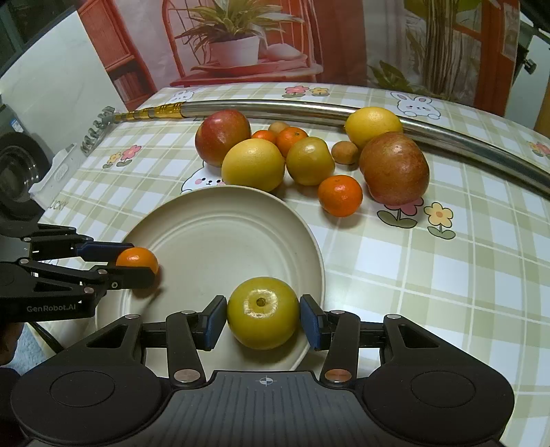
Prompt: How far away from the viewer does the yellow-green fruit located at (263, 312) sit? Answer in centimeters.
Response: 12.7 cm.

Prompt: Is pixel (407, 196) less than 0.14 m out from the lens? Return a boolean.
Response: False

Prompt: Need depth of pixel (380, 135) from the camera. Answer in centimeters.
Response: 19.1 cm.

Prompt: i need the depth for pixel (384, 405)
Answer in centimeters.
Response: 4.3 cm.

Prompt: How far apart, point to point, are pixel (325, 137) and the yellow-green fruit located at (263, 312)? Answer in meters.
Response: 0.238 m.

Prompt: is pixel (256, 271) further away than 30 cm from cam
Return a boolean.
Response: False

